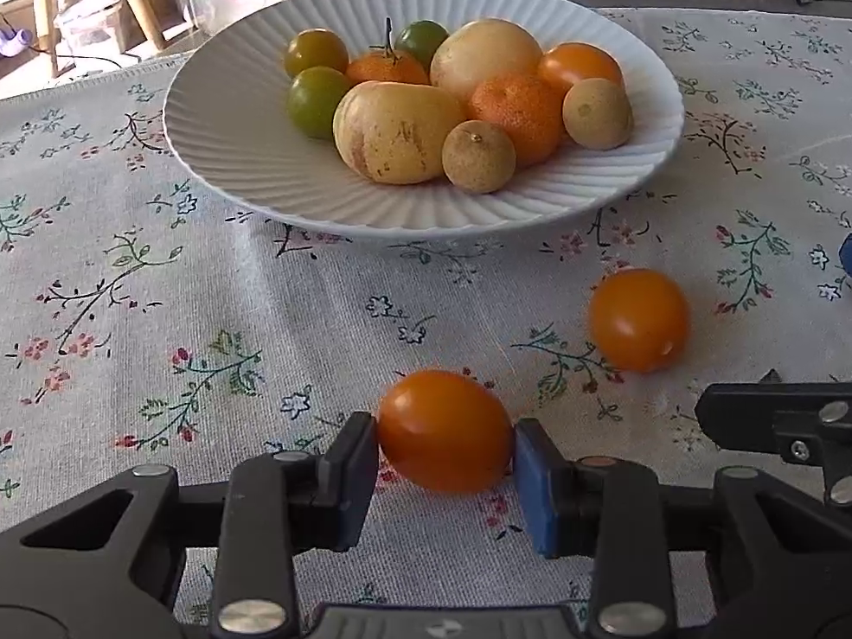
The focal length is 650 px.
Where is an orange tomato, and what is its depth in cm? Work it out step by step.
Position in the image: (441, 430)
Edge pixels: (445, 371), (445, 491)
Span in the image = 491 - 371 = 120 px
Physical span: about 2.8 cm
Depth = focal length * physical span / span in the image = 650 * 2.8 / 120 = 15.2 cm
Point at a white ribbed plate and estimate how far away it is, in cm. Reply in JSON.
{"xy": [229, 129], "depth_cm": 23.9}
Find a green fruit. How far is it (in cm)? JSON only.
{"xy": [316, 94], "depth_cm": 24.3}
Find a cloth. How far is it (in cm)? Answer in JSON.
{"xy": [66, 312], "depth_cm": 20.3}
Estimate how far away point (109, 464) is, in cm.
16.1
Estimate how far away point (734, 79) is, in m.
0.336
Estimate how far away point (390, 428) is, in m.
0.146
